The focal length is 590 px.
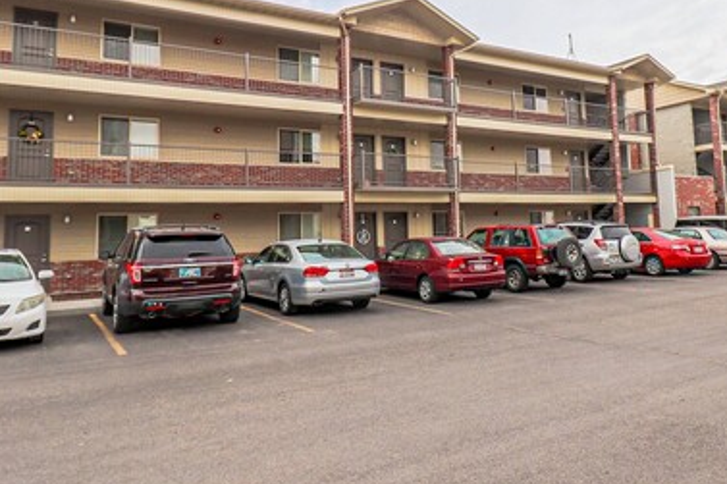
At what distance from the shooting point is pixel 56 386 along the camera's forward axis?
25.0 ft

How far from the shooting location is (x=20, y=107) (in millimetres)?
18063

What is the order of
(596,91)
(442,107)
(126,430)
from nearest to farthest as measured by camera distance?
(126,430) < (442,107) < (596,91)

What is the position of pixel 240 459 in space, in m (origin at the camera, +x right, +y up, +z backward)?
(-0.88, -1.62, -4.83)

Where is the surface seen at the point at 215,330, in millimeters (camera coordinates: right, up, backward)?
(-2522, -1518, -11156)

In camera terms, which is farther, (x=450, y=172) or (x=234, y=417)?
(x=450, y=172)

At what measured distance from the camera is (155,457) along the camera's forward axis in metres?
5.03

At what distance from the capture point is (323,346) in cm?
927

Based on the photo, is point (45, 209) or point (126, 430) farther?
point (45, 209)

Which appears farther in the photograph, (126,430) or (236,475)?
(126,430)

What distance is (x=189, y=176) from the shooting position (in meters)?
18.5

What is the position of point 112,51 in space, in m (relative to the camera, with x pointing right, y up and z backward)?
(-7.38, 5.81, -18.67)

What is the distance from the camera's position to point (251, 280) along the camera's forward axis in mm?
14739

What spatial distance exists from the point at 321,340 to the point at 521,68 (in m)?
18.4

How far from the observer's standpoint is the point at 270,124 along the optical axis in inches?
825

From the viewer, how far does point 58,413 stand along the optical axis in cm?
647

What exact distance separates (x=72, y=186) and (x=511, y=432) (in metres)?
15.1

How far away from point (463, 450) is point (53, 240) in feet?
54.9

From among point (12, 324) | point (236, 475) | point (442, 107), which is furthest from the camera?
point (442, 107)

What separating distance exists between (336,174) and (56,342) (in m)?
11.4

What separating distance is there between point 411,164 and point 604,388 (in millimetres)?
17538

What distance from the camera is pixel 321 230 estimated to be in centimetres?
2156

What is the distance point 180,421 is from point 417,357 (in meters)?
3.21
